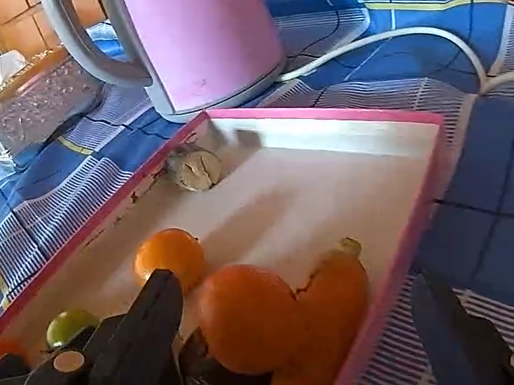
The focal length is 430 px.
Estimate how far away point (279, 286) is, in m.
0.145
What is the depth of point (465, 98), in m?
0.275
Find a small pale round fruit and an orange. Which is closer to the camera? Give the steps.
Small pale round fruit: pixel (68, 323), depth: about 18.0 cm
Orange: pixel (174, 250), depth: about 21.1 cm
Compare the depths: 18.0 < 21.1
Answer: small pale round fruit
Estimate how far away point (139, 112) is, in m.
0.464
